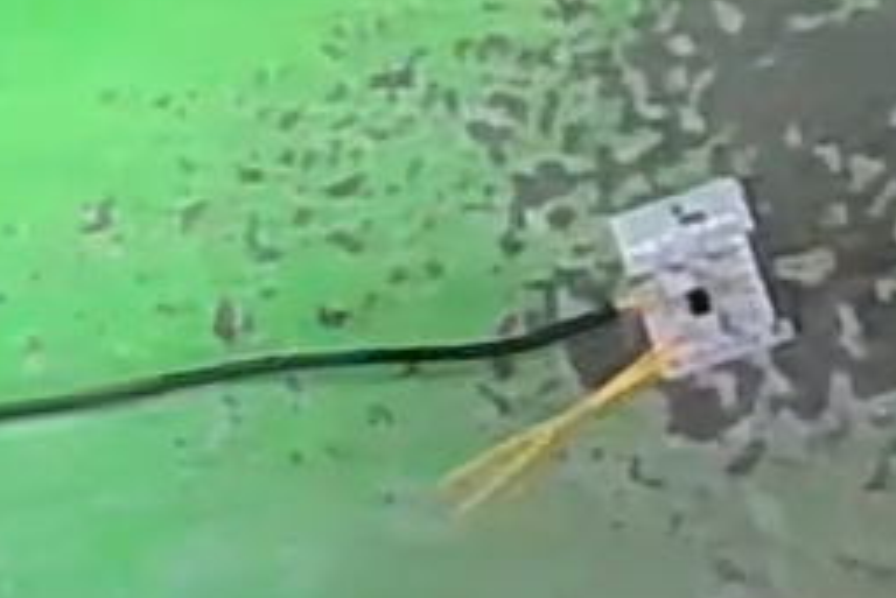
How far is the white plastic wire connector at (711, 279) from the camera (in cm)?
42.3
